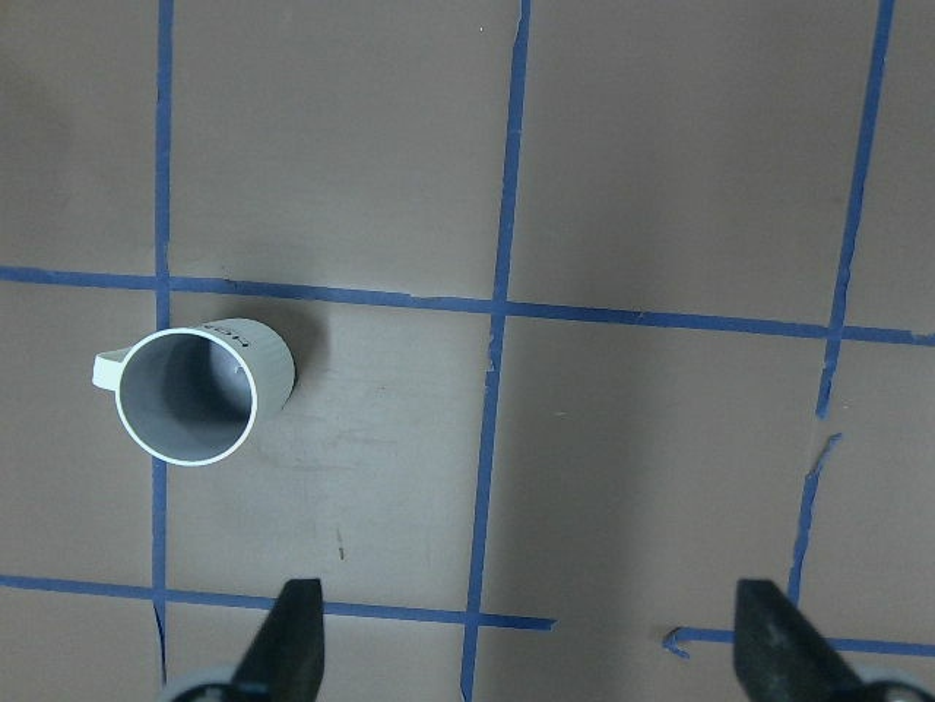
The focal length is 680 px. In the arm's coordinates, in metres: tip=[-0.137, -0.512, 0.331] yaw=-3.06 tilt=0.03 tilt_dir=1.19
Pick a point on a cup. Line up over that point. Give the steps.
Cup: at (193, 388)
Going straight down, the gripper lands at: (495, 371)
Error right in the image ~ -0.214 m
Error up in the image ~ -0.009 m
Image right, in the arm's axes = (cos(yaw), sin(yaw)) = (cos(-3.06), sin(-3.06)) = (-0.997, -0.082)
Image up, in the arm's axes = (-sin(yaw), cos(yaw)) = (0.082, -0.997)
Move = error right * image right + error up * image up = -0.214 * (-0.997, -0.082) + (-0.009) * (0.082, -0.997) = (0.213, 0.027) m
New position = tip + move = (-0.137, -0.512) + (0.213, 0.027) = (0.076, -0.485) m
Distance to move = sqrt(0.213**2 + 0.027**2) = 0.215 m
Lined up to begin with (within 0.02 m)? 0.215 >= 0.02, so no
